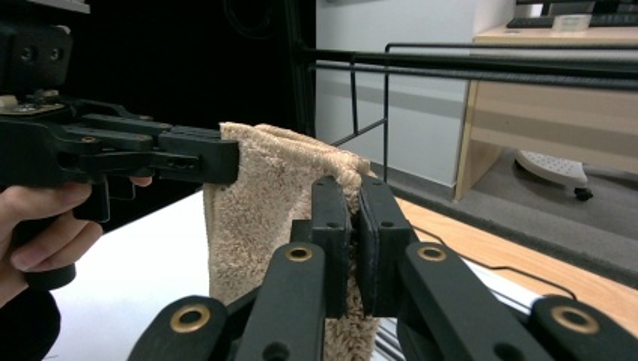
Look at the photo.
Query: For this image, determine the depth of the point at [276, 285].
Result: Depth: 6.0cm.
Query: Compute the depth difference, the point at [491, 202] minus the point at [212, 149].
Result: The point at [491, 202] sits 137.8cm further back.
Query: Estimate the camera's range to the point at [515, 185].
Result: Maybe 164.2cm.
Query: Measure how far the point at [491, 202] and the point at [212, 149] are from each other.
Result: Looks like 163.6cm.
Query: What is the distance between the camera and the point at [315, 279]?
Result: Depth: 6.2cm.
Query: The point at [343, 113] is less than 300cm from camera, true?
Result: yes
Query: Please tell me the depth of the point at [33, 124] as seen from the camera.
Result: 14.4cm from the camera.
